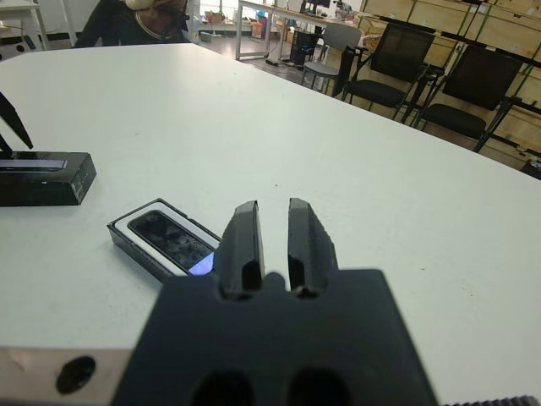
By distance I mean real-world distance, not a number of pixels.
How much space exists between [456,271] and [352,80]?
247.3cm

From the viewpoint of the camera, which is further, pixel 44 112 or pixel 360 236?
pixel 44 112

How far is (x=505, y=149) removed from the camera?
2.129 meters

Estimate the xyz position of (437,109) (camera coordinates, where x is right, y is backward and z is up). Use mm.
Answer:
(1294, -2045, 880)

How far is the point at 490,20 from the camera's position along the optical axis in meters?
1.911

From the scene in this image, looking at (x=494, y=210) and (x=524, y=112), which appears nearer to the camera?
(x=494, y=210)

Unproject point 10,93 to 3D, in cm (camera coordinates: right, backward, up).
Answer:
(-42.8, -37.8, 19.6)

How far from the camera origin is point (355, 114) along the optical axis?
55.5 cm

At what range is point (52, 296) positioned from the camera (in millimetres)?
169

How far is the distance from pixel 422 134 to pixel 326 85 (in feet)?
7.805

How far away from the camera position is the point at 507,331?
0.208m

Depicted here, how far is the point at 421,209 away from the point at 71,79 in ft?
2.063

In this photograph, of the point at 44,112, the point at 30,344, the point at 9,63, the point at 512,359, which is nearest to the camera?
the point at 30,344

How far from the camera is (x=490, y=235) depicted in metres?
0.305

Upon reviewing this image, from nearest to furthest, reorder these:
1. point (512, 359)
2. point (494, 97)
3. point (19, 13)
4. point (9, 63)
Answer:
1. point (512, 359)
2. point (9, 63)
3. point (19, 13)
4. point (494, 97)

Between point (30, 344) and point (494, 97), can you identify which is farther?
point (494, 97)

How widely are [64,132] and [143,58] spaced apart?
1.333ft

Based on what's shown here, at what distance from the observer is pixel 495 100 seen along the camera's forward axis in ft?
6.340

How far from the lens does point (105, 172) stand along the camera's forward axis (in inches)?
10.85

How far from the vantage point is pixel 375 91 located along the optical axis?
2090mm

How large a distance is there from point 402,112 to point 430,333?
254.4 cm

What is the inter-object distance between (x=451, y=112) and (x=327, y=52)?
1344 mm

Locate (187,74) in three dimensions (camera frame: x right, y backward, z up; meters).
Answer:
(-0.211, -0.573, 0.325)
